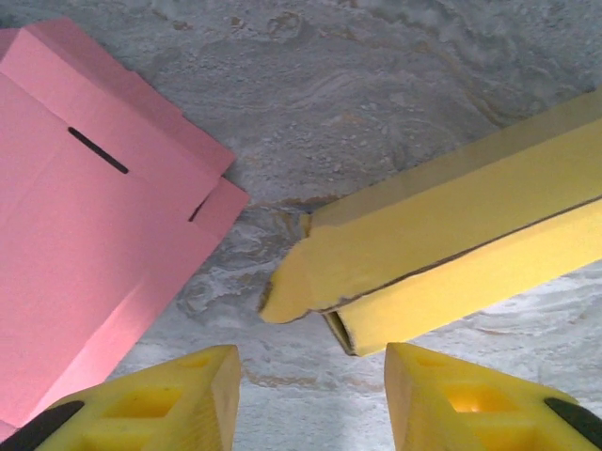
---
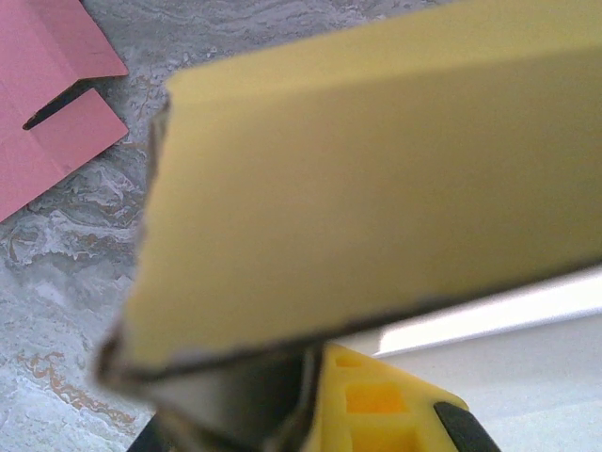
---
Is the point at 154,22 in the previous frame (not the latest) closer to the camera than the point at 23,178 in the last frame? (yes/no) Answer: No.
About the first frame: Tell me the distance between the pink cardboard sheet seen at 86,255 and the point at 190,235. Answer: 6.5 cm.
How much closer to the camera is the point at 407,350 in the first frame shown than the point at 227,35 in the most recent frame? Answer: 8.3 cm.
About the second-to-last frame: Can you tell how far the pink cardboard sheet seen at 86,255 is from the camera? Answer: 22.7 cm.
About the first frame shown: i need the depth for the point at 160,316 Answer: 26.1 cm.
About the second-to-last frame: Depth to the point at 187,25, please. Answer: 22.8 cm.
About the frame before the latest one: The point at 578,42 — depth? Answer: 22.9 cm.
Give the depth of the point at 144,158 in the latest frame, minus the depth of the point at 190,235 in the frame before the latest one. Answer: -5.8 cm.
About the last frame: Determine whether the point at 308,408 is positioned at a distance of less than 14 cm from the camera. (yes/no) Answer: Yes.
